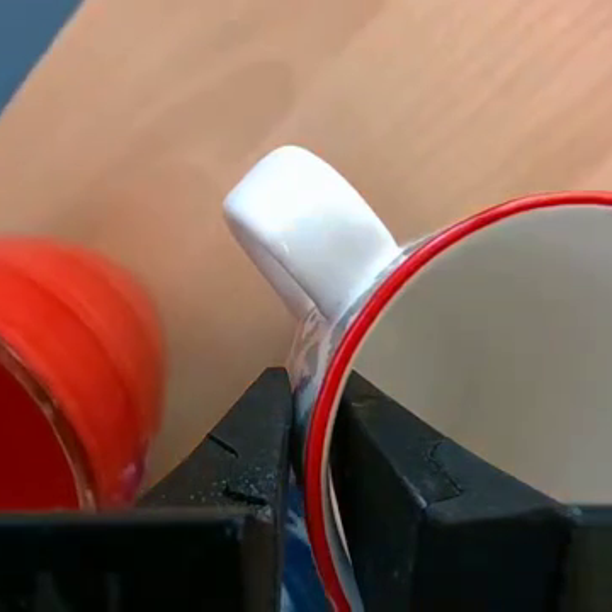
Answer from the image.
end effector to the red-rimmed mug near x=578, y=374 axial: 0.4 inches.
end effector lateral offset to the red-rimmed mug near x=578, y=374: Right 2.2 inches.
